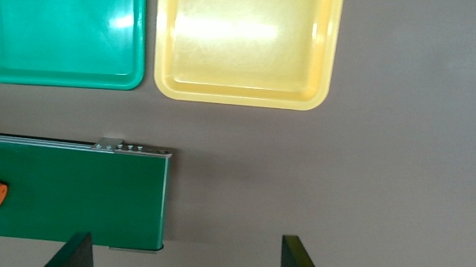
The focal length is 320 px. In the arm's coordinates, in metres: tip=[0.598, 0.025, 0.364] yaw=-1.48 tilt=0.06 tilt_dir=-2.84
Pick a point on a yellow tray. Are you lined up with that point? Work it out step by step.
Yellow tray: pixel (251, 2)
Spot straight below the gripper: (199, 123)
Gap right in the picture ≈ 0.081 m
Gap up in the picture ≈ 0.187 m
Picture right, in the arm's axes = (cos(yaw), sin(yaw)) = (cos(-1.48), sin(-1.48)) = (0.091, -0.996)
Picture up, in the arm's axes = (-sin(yaw), cos(yaw)) = (0.996, 0.091)
Move = gap right × picture right + gap up × picture up = 0.081 × (0.091, -0.996) + 0.187 × (0.996, 0.091) = (0.194, -0.064) m
Goal = tip + move = (0.598, 0.025) + (0.194, -0.064) = (0.792, -0.039) m
Distance to move = √(0.194² + (-0.064)²) = 0.204 m
Lined up (within 0.02 m)? 0.204 ≥ 0.02, so no
